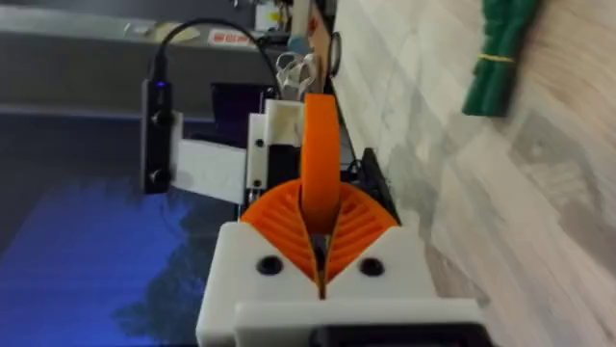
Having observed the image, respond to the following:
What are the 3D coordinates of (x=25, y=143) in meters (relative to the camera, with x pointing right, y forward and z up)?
(-2.542, 3.114, 0.223)

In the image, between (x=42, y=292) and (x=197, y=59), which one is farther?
(x=197, y=59)

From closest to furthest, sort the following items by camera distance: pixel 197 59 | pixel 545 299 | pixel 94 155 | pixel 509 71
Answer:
pixel 545 299
pixel 509 71
pixel 94 155
pixel 197 59

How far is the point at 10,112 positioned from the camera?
10.859 feet

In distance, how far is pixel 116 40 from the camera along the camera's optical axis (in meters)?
3.35

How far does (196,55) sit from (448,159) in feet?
12.29

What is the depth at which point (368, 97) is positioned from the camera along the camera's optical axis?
23.65 inches

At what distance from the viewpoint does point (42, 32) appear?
3257 mm

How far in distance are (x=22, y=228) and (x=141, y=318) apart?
117.2 cm

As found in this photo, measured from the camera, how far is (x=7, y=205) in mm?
2708

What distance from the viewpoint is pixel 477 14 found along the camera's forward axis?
30.9cm

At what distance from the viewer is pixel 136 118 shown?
3.57m

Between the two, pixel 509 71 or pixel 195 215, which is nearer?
pixel 509 71

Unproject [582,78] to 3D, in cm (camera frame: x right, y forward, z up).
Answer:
(15.9, 20.6, 5.3)

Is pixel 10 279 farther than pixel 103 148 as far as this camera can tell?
No

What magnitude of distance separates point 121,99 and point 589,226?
402.2cm

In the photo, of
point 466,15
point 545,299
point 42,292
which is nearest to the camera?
point 545,299

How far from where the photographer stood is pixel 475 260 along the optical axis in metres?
0.30

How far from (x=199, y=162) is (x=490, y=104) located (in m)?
0.29

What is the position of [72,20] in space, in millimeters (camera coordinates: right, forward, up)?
(-2334, 3421, 1438)

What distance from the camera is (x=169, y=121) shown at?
38.9cm

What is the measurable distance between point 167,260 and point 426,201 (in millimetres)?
2683

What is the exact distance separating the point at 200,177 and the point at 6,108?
4091mm
